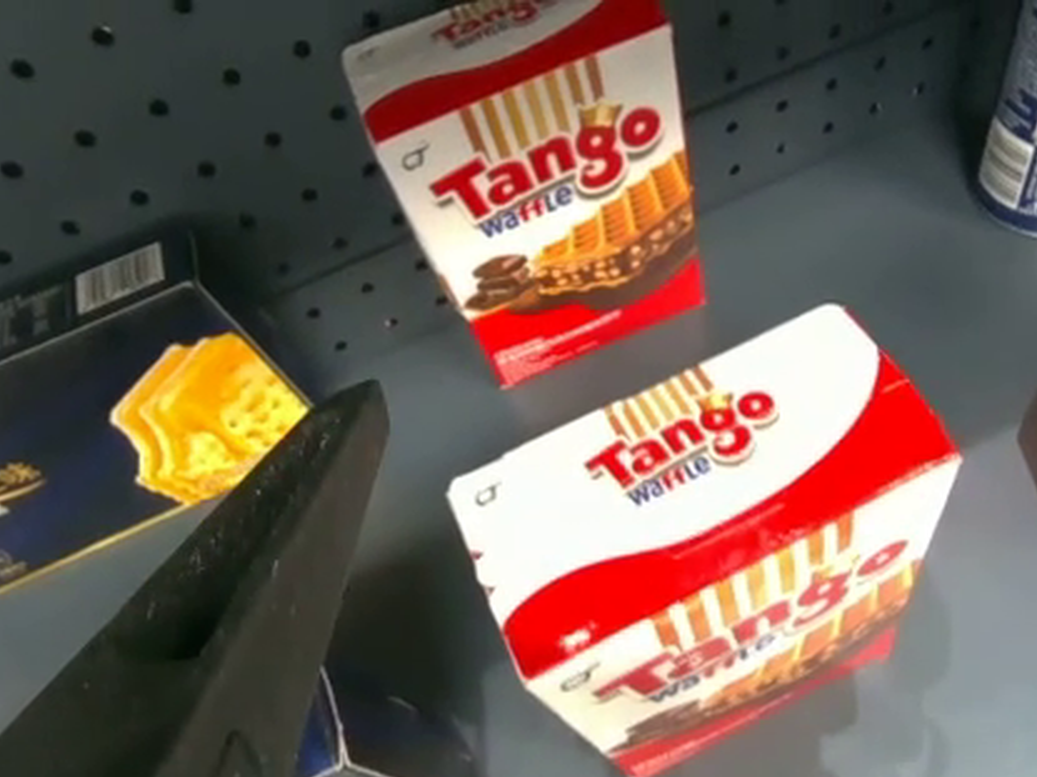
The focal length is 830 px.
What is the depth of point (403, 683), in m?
0.304
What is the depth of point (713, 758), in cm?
27.5
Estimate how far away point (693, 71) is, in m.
0.335
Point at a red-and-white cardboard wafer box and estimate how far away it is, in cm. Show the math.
Position in the image: (698, 533)
Edge pixels: (508, 650), (944, 432)
Size in the image = √((944 - 508)² + (650 - 432)²) = 487 px
Actual size ≈ 9.6 cm
Depth = focal length × actual size / size in the image = 830 × 9.6 / 487 = 16.4 cm
